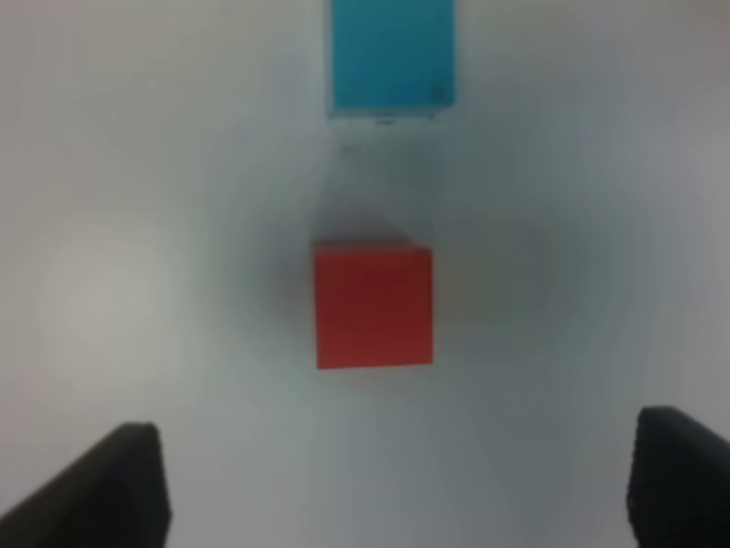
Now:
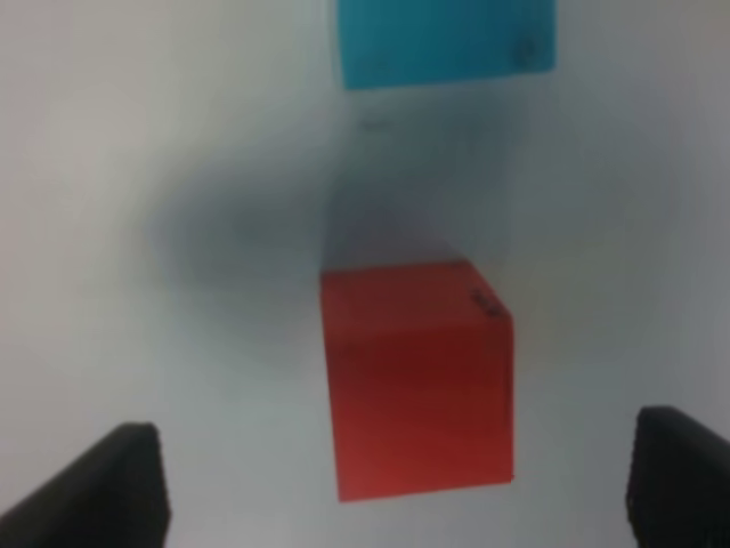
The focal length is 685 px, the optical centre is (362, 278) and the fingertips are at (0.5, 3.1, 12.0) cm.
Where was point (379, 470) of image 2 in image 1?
[345, 348]
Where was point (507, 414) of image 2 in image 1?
[427, 313]
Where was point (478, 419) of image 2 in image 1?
[409, 315]
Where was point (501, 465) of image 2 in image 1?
[424, 349]
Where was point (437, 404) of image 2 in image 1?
[383, 304]
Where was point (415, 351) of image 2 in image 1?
[370, 268]
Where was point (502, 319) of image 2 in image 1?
[425, 252]
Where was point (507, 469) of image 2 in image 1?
[428, 354]
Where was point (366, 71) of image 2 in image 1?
[347, 99]
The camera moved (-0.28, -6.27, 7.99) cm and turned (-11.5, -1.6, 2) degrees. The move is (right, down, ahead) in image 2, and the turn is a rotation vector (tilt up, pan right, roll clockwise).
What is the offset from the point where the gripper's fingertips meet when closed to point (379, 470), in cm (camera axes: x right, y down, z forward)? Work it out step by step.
Same point in image 1: (345, 348)
Lens distortion: small
Corrected for the turn = (345, 348) rotated by (11.5, 1.6, -2) degrees = (364, 210)
Disparity in y = 210 − 470 = -260 px
Pixels from centre = 210 − 278 = -68 px
Depth = (focal length × move down − pixels from centre × move ahead) ÷ disparity = (685 × (-6.27) − (-68) × 7.99) ÷ (-260) = (-4294.95 − (-543.32)) ÷ (-260) = -3751.63 ÷ (-260) = 14.4 cm
Right of the camera = (x − centre x) × depth ÷ focal length = (379 − 362) × 14.4 ÷ 685 = 0.4 cm
Down from the camera = (y − centre y) × depth ÷ focal length = (470 − 278) × 14.4 ÷ 685 = 4.0 cm
From the fingertips = (right, down, depth) − fingertips = (0.4, 4.0, 14.4) − (0.5, 3.1, 12.0) = (-0.1, 0.9, 2.4) cm
Is that point where the fingertips would close? no
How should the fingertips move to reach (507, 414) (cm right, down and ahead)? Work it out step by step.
Same point in image 1: (427, 313)
Lens distortion: small
Corrected for the turn = (427, 313) rotated by (11.5, 1.6, -2) degrees = (446, 172)
Disparity in y = 172 − 414 = -242 px
Pixels from centre = 172 − 278 = -106 px
Depth = (focal length × move down − pixels from centre × move ahead) ÷ disparity = (685 × (-6.27) − (-106) × 7.99) ÷ (-242) = (-4294.95 − (-846.94)) ÷ (-242) = -3448.01 ÷ (-242) = 14.2 cm
Right of the camera = (x − centre x) × depth ÷ focal length = (507 − 362) × 14.2 ÷ 685 = 3.0 cm
Down from the camera = (y − centre y) × depth ÷ focal length = (414 − 278) × 14.2 ÷ 685 = 2.8 cm
From the fingertips = (right, down, depth) − fingertips = (3.0, 2.8, 14.2) − (0.5, 3.1, 12.0) = (2.5, -0.3, 2.2) cm
Is that point where the fingertips would close? no
